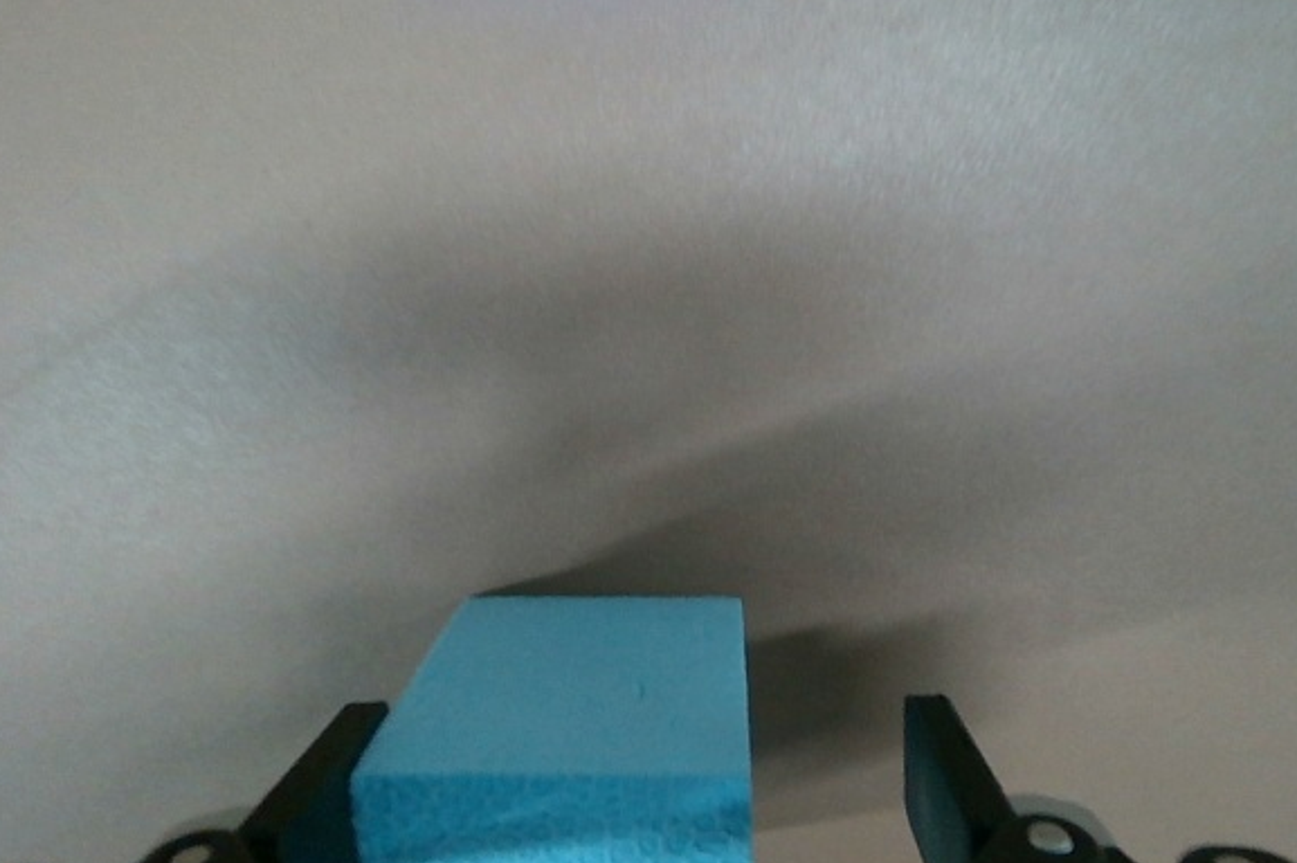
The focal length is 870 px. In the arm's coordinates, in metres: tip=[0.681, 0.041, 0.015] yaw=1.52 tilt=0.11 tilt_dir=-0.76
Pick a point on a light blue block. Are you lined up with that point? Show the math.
Light blue block: at (574, 749)
Where the gripper would land: (651, 708)
Error right in the image: about -0.007 m
Error up in the image: about 0.014 m (measured in the arm's xy plane; from this camera angle, the point appears below the landing spot)
Image right, in the arm's axes = (cos(yaw), sin(yaw)) = (cos(1.52), sin(1.52)) = (0.051, 0.999)
Image up, in the arm's axes = (-sin(yaw), cos(yaw)) = (-0.999, 0.051)
Move = error right * image right + error up * image up = -0.007 * (0.051, 0.999) + 0.014 * (-0.999, 0.051) = (-0.014, -0.006) m
New position = tip + move = (0.681, 0.041) + (-0.014, -0.006) = (0.667, 0.035) m
Distance to move = sqrt((-0.014)^2 + (-0.006)^2) = 0.015 m
Lined up (within 0.02 m)? 0.015 < 0.02, so yes
